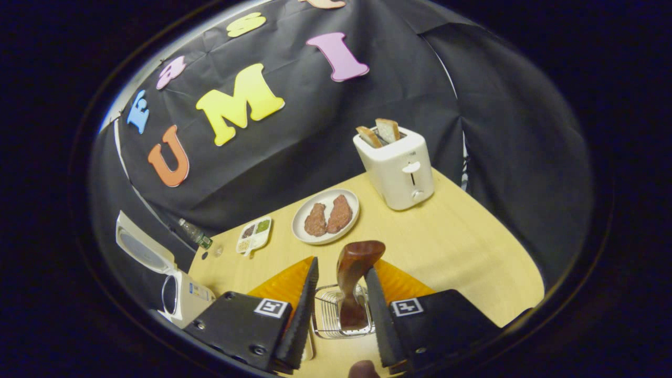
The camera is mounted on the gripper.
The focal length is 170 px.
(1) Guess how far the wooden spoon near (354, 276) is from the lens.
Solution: 4.5 in
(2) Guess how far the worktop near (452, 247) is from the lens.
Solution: 9.2 in
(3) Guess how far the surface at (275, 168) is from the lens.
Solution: 25.9 in
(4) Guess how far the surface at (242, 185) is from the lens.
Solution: 26.2 in
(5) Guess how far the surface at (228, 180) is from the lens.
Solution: 25.2 in
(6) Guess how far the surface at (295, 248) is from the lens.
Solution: 16.2 in
